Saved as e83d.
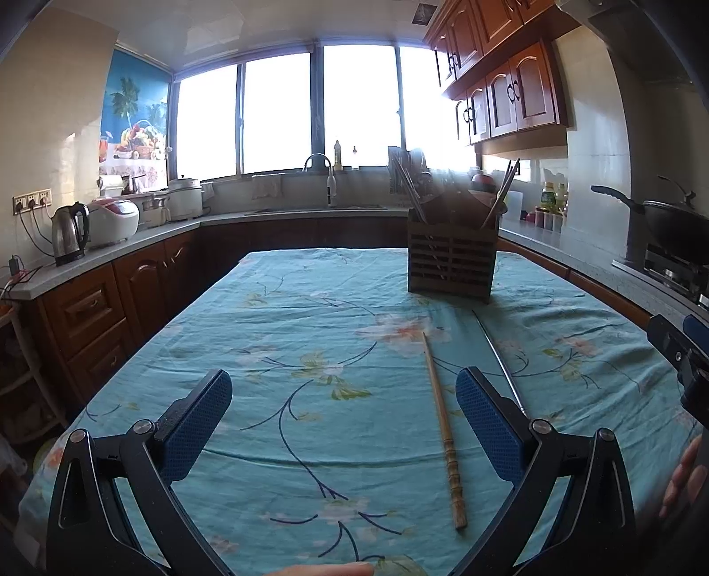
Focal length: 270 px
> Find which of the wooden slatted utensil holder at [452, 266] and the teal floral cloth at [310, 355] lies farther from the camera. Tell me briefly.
The wooden slatted utensil holder.
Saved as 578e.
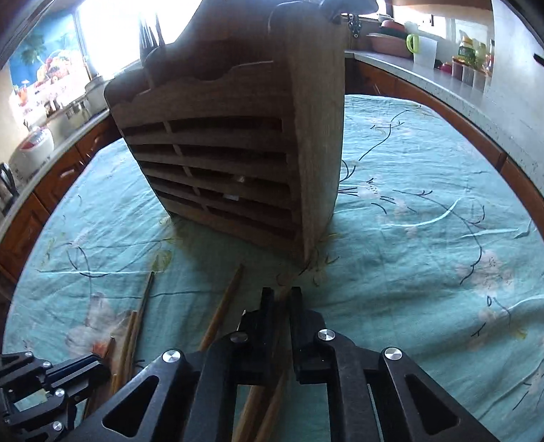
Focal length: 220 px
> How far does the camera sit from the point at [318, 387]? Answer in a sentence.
It's about 8.7 cm away.
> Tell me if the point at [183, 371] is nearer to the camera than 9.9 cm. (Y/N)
Y.
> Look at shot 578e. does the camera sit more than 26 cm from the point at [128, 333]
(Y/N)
N.
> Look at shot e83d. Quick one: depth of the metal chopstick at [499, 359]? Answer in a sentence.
It's about 25.4 cm away.
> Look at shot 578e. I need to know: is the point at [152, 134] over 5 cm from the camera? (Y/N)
Y.
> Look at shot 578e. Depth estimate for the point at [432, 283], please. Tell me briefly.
Roughly 11.0 cm from the viewpoint.
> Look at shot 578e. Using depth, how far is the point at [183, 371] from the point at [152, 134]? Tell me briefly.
12.6 cm
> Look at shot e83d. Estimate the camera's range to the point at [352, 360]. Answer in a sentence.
That's 27.4 cm.
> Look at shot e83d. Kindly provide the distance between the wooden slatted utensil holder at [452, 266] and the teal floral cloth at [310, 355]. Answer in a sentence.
That's roughly 26.4 cm.
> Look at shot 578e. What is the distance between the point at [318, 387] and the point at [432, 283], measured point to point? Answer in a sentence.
My estimate is 9.5 cm.
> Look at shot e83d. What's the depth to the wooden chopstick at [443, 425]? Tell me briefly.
18.2 cm, roughly.
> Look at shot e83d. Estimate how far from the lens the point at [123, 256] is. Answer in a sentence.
The camera is 82.2 cm from the point at [123, 256].
